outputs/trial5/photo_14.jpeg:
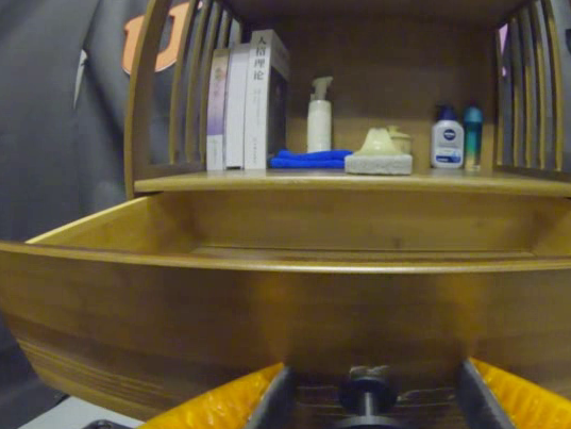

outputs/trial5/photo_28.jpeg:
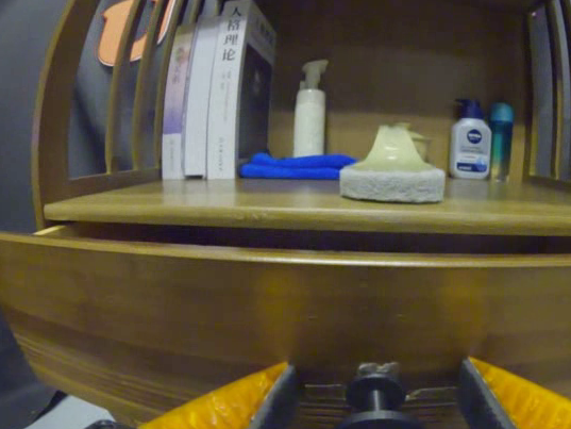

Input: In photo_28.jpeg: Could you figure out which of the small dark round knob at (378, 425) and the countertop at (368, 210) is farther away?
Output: It would be the countertop.
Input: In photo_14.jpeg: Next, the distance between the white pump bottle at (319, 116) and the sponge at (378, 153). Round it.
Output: Estimated: 30cm.
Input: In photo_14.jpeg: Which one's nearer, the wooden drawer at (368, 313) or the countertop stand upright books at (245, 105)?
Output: The wooden drawer is the nearer one.
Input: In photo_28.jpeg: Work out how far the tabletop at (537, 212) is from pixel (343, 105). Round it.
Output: The distance is about 39cm.
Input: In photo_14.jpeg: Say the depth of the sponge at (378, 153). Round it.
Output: Its depth is about 34cm.
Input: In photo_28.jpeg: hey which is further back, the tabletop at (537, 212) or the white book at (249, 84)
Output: I think the white book.
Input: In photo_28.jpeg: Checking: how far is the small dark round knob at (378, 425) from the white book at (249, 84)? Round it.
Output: About 44cm, straight-line.
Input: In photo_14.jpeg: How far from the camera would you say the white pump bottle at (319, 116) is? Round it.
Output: Its depth is about 61cm.
